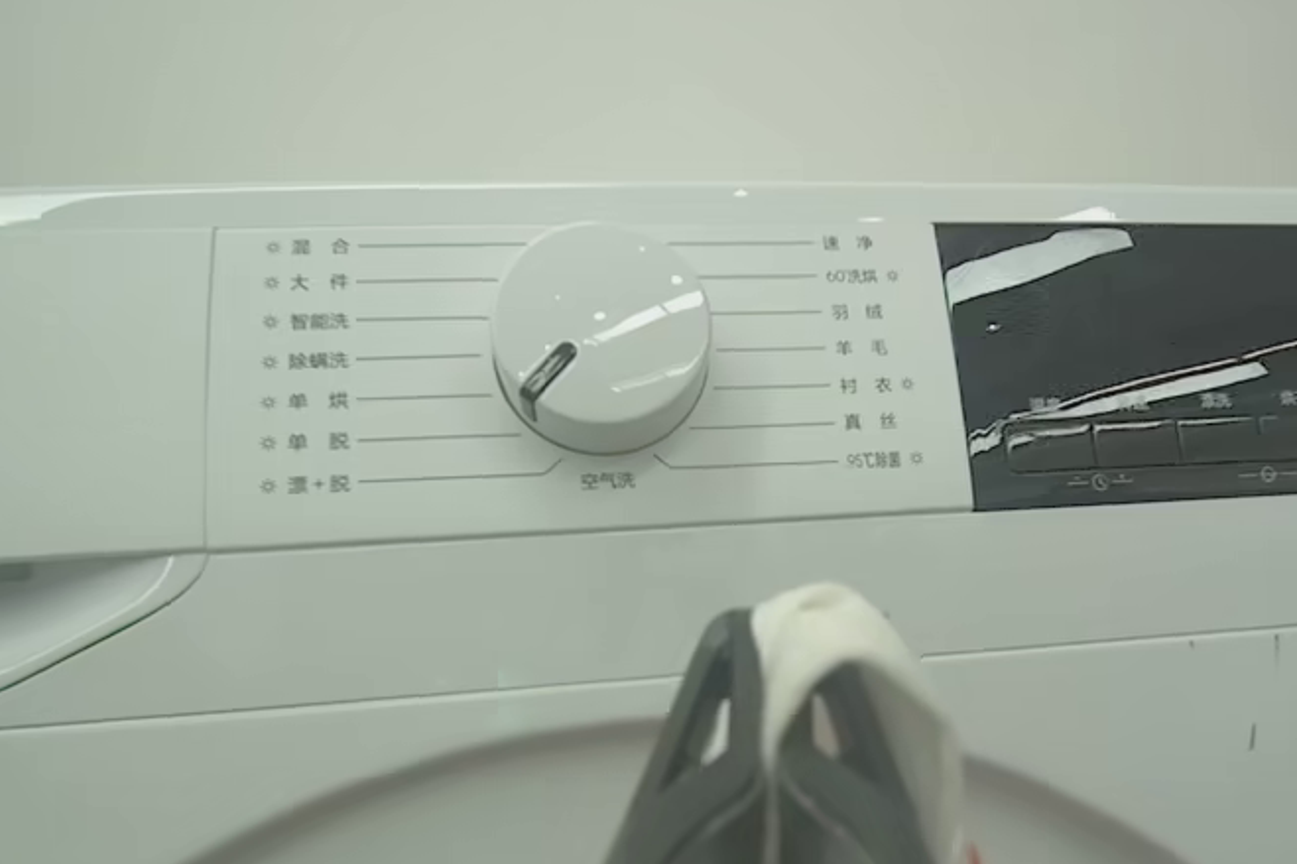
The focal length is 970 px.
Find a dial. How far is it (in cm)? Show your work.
Pixel: (599, 337)
Endpoints: (601, 223), (601, 453)
Apparent size = 453 - 223 = 230 px
Real size: about 5.8 cm
Distance from the camera = focal length * real size / apparent size = 970 * 5.8 / 230 = 24.5 cm
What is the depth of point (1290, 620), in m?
0.280
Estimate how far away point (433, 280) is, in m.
0.253
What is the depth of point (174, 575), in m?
0.235
